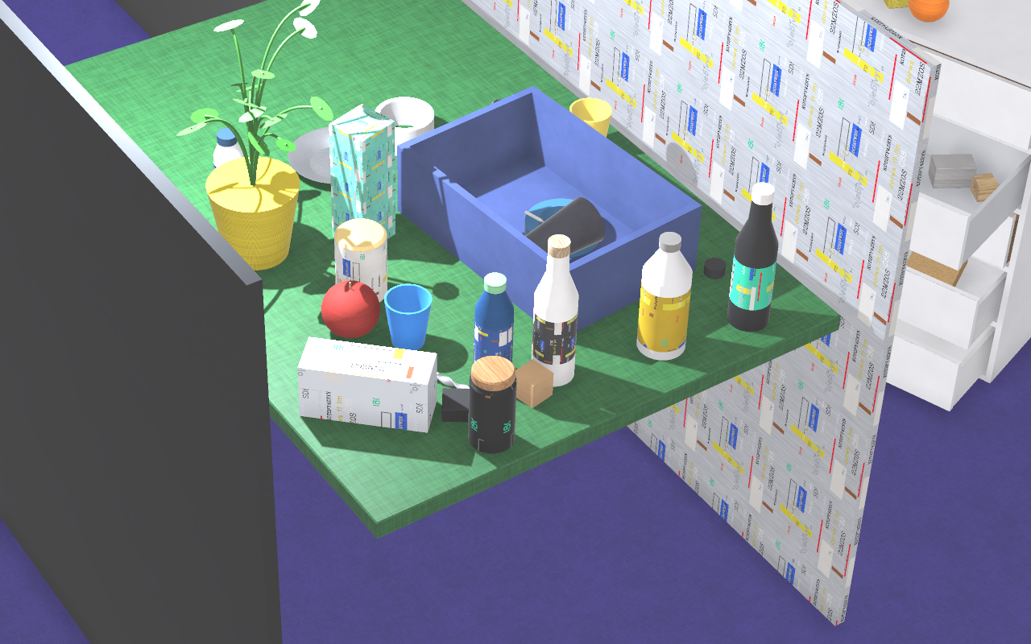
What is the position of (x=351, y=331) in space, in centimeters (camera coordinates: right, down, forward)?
(-22.8, 1.3, 320.8)

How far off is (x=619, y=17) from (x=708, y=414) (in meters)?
0.70

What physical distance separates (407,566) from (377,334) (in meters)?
0.73

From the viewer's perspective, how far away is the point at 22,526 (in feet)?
12.57

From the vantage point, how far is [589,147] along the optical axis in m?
3.45

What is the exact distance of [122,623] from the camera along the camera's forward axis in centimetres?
351.6

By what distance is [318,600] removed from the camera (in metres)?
3.81

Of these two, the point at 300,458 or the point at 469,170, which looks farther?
the point at 300,458

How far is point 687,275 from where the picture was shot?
315.4cm

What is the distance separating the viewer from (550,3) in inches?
152.12

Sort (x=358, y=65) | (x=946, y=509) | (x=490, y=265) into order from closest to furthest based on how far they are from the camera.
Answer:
(x=490, y=265), (x=358, y=65), (x=946, y=509)

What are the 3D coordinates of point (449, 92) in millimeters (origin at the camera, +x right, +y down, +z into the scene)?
(-106, -369, 3720)

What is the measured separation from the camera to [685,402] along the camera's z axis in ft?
12.96

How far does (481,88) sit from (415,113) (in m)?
0.15

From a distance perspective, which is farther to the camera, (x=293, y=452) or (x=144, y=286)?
(x=293, y=452)

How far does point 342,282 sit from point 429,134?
317 mm

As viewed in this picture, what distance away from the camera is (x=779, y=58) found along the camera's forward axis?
337.3 cm

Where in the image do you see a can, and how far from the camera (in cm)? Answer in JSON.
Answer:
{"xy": [362, 254], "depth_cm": 323.2}
